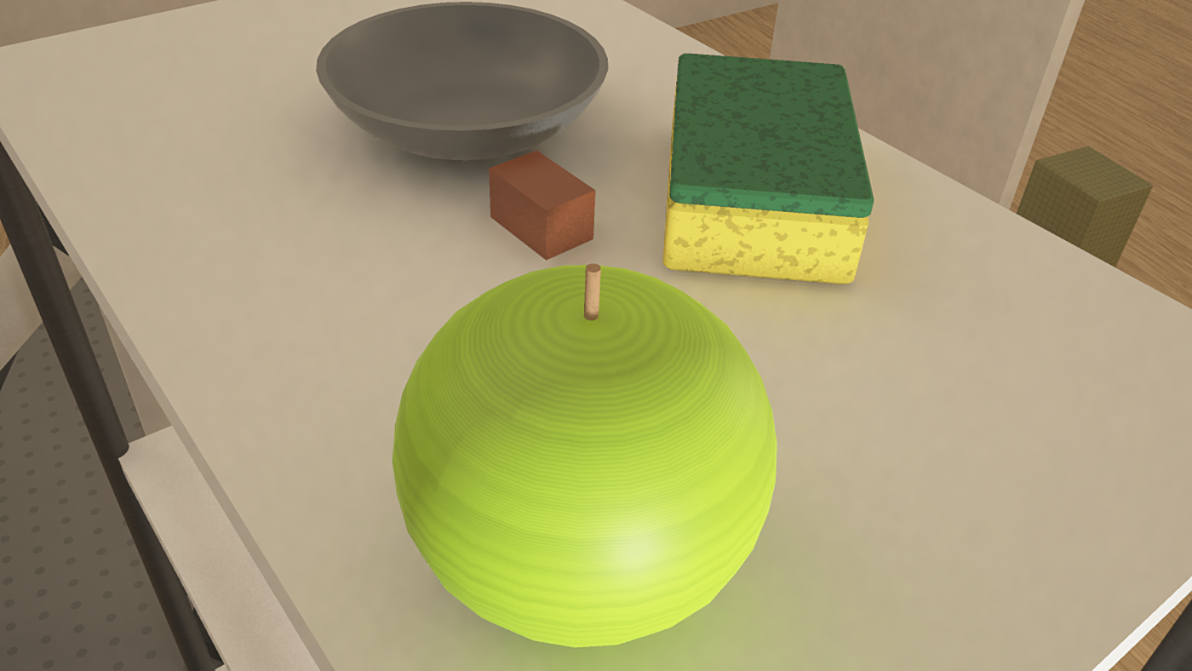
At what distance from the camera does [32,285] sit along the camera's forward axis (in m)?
0.44

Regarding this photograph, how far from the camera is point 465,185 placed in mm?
325

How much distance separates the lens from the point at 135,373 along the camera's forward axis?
0.71m

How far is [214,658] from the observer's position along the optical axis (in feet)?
3.02

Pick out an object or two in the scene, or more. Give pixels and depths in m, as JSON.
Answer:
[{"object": "block", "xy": [541, 204], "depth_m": 0.286}]

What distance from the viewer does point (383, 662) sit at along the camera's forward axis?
0.19 metres

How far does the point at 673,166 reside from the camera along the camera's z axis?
0.28m

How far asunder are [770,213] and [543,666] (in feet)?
0.46

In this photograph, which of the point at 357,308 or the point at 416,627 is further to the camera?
the point at 357,308

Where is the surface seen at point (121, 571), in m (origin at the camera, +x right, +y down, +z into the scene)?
(-0.469, 0.234, 0.994)

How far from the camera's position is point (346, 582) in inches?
8.17

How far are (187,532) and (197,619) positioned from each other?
494mm

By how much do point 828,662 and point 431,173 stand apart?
20.3cm

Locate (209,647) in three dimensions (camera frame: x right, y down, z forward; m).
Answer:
(-0.349, 0.282, 0.909)

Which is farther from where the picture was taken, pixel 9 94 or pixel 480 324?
pixel 9 94

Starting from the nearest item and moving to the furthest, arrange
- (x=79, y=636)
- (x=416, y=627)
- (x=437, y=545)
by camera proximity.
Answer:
(x=437, y=545) → (x=416, y=627) → (x=79, y=636)

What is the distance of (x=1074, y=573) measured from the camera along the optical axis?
0.22 meters

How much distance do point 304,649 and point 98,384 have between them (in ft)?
0.55
